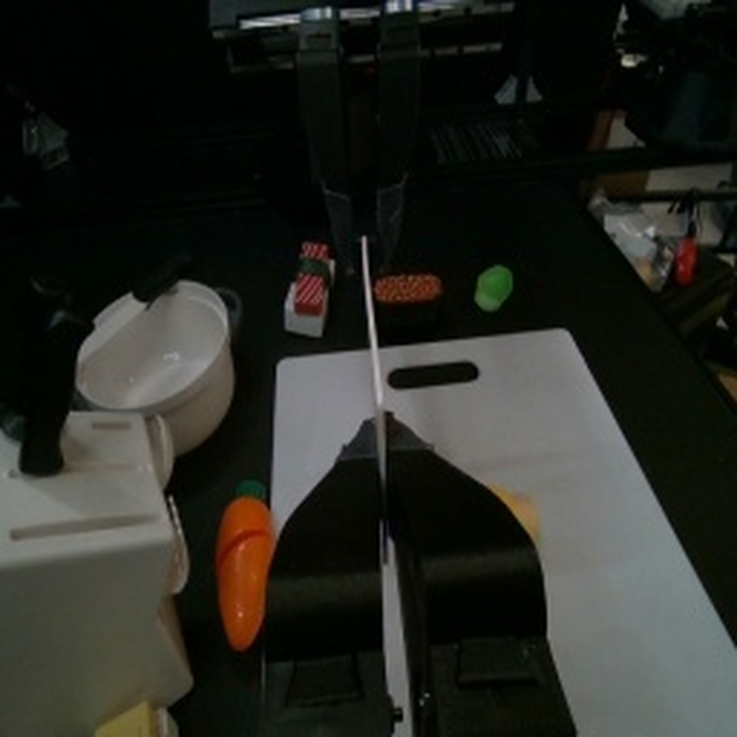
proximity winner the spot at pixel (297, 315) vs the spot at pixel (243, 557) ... the spot at pixel (243, 557)
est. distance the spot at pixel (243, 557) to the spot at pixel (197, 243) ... 0.401m
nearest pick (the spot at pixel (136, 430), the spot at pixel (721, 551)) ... the spot at pixel (136, 430)
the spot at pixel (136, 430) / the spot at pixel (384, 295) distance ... 0.281m
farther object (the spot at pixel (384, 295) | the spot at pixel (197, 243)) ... the spot at pixel (197, 243)
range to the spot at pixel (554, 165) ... 0.719m
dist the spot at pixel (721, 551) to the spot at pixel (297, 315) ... 0.393m
